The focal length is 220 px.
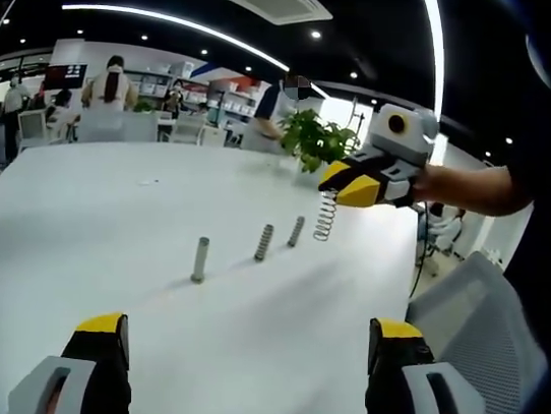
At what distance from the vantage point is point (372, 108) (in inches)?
186.91

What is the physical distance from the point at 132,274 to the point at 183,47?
5.571 metres

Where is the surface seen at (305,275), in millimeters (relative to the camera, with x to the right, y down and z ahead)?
(47, 103, 315)

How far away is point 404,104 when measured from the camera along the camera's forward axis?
161.71 inches

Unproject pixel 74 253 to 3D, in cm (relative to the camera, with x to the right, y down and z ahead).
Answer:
(-25.3, 5.6, 17.9)

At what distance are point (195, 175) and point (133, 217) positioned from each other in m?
0.327

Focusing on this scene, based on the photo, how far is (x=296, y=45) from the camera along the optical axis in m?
3.650

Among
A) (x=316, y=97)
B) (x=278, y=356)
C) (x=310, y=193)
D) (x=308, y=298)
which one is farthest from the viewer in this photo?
(x=316, y=97)

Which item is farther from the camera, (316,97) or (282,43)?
(316,97)

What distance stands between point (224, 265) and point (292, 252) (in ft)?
0.436

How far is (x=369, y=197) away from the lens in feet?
0.631

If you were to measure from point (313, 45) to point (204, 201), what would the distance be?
4.611 meters

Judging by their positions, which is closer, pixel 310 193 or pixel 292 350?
pixel 292 350

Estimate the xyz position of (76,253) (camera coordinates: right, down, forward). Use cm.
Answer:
(-25.0, 5.6, 18.0)

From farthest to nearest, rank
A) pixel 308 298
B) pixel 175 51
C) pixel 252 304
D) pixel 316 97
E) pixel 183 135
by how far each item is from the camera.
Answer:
pixel 316 97, pixel 175 51, pixel 183 135, pixel 308 298, pixel 252 304

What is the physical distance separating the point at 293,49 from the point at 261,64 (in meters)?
1.277

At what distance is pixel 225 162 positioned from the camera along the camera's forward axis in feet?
2.963

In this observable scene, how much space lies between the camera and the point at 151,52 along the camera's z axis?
3.356 meters

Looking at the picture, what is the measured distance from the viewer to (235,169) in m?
0.834

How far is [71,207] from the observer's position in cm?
25.6

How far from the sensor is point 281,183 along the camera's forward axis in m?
0.827

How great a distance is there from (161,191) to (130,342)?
1.211ft
